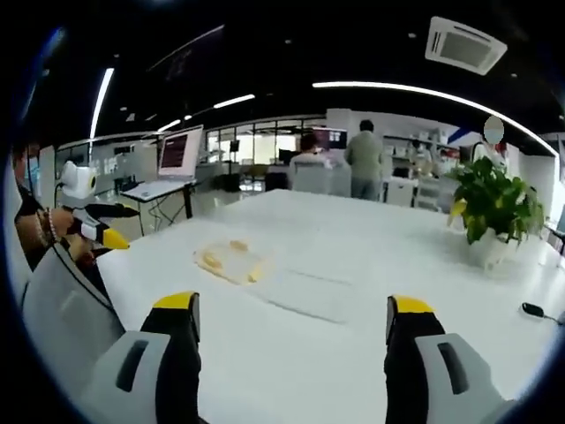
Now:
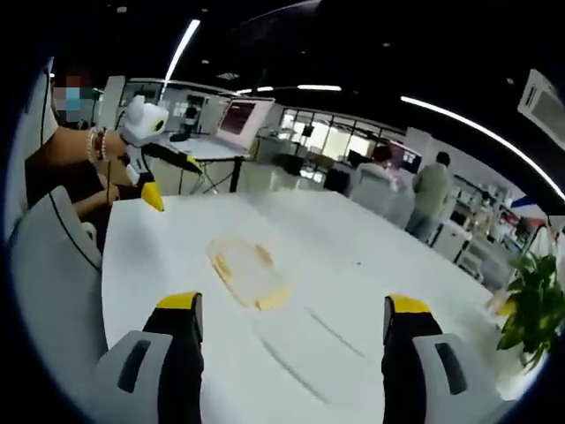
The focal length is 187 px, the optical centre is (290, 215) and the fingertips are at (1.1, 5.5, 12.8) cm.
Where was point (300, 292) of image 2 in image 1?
[279, 261]
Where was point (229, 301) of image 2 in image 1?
[227, 285]
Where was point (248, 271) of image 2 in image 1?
[232, 260]
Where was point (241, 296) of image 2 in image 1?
[234, 278]
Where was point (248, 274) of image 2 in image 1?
[233, 262]
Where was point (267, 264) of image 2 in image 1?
[244, 251]
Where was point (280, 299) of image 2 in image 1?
[265, 270]
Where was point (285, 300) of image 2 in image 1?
[269, 270]
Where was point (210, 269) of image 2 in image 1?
[201, 270]
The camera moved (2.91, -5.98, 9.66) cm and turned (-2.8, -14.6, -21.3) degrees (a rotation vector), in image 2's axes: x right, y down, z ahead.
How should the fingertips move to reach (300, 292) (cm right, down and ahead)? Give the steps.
Match in image 1: (279, 261)
Lens distortion: too large to triangulate
Depth by eye ≈ 34.8 cm
Right of the camera ≈ 2.1 cm
Down from the camera ≈ 15.3 cm
From the fingertips = (right, down, depth) − fingertips = (2.1, 15.3, 34.8) − (1.1, 5.5, 12.8) = (1.0, 9.8, 22.0) cm
Between the fingers? no
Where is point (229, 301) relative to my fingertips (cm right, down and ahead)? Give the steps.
Match in image 1: (227, 285)
Lens distortion: too large to triangulate
Depth by eye ≈ 28.1 cm
Right of the camera ≈ -10.1 cm
Down from the camera ≈ 14.6 cm
From the fingertips = (right, down, depth) − fingertips = (-10.1, 14.6, 28.1) − (1.1, 5.5, 12.8) = (-11.2, 9.1, 15.3) cm
Between the fingers? no
